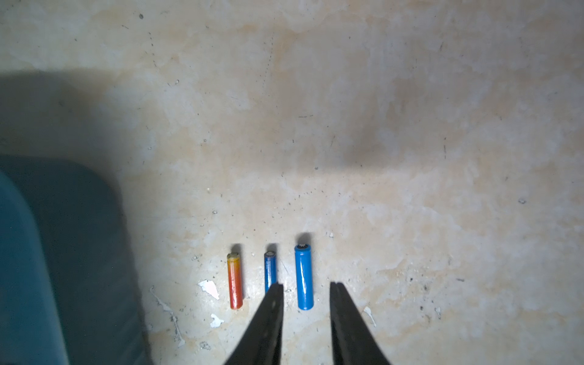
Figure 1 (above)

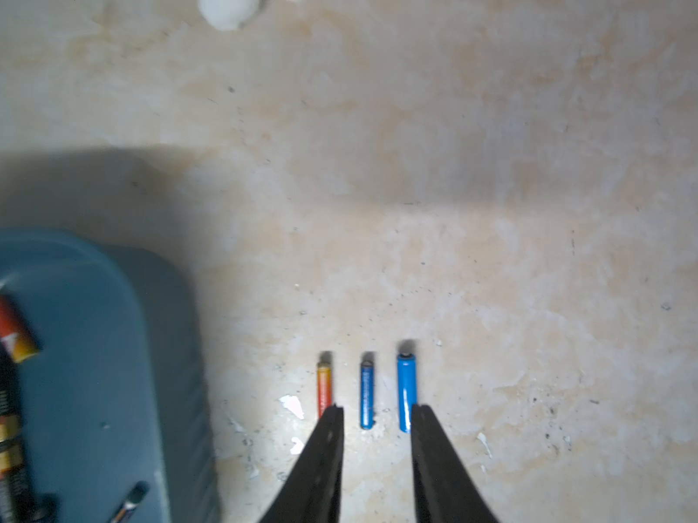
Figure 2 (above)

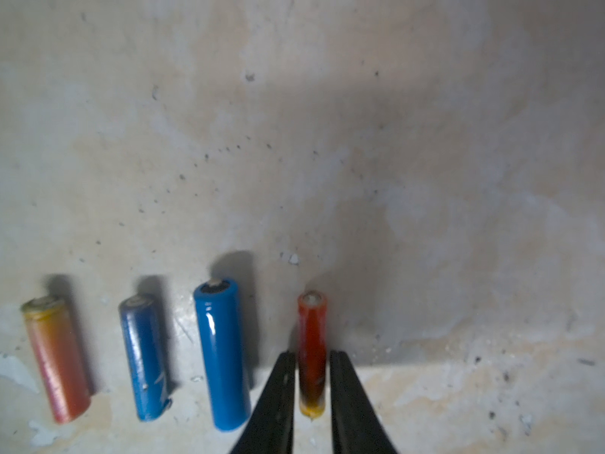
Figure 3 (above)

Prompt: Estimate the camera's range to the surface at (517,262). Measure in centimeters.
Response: 9.4 centimeters.

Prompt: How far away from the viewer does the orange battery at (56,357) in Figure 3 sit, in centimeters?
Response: 8.4 centimeters.

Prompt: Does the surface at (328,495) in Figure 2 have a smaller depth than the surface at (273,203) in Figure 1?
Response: Yes.

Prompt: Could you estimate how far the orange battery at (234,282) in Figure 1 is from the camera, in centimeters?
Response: 16.8 centimeters.

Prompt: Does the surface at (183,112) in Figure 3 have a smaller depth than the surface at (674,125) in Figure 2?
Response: Yes.

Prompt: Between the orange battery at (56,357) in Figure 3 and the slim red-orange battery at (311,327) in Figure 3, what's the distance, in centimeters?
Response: 8.6 centimeters.

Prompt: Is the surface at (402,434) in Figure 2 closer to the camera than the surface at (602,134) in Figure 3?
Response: No.

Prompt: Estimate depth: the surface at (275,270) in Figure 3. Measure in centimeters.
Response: 9.0 centimeters.

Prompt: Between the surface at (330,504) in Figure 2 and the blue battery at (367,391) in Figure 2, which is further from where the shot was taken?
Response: The blue battery at (367,391) in Figure 2.

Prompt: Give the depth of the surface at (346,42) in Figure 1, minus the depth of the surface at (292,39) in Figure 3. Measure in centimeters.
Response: 9.4 centimeters.

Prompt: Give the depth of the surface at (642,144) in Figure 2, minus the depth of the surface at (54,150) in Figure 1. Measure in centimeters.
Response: 4.6 centimeters.

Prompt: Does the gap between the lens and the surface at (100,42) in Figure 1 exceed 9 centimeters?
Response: Yes.

